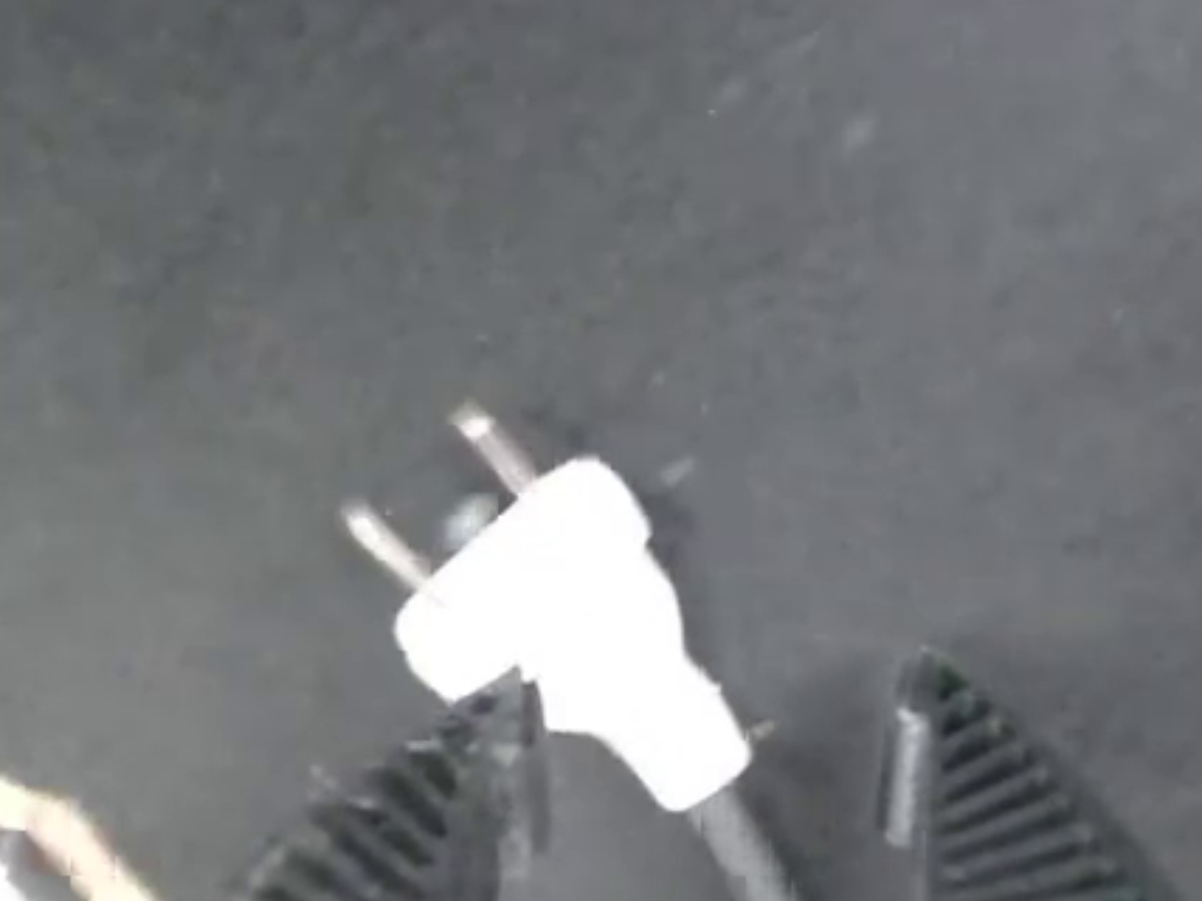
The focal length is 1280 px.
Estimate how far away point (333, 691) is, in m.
0.14
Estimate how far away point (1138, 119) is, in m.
0.11
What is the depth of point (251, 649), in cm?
13.4
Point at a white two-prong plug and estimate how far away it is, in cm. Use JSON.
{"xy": [516, 615], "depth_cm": 12.0}
